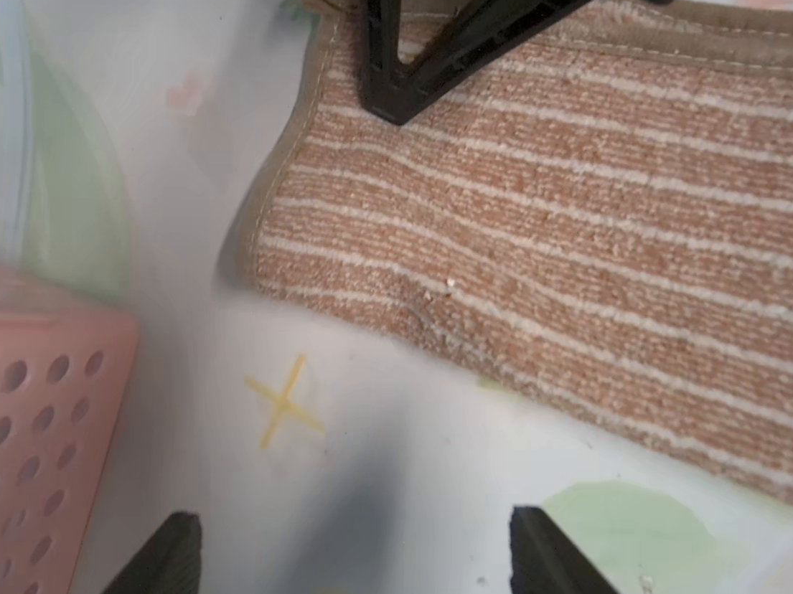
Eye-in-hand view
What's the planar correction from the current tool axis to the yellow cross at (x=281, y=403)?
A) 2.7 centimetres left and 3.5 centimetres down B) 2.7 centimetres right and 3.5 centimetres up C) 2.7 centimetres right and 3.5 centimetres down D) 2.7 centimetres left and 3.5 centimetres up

A

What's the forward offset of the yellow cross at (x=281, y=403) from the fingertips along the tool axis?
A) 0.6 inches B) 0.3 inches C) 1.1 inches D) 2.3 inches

D

